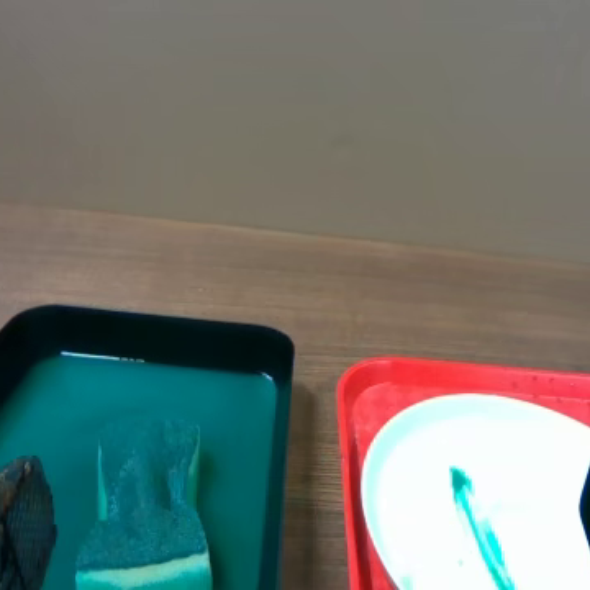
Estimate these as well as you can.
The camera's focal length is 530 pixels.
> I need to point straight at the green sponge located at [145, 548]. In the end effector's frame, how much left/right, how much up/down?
left by 7.4 centimeters; down by 12.5 centimeters
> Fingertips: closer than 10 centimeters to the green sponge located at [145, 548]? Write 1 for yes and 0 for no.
0
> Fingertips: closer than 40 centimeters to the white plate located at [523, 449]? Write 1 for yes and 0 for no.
1
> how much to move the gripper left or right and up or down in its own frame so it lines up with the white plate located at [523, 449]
right by 13.2 centimeters; down by 16.6 centimeters
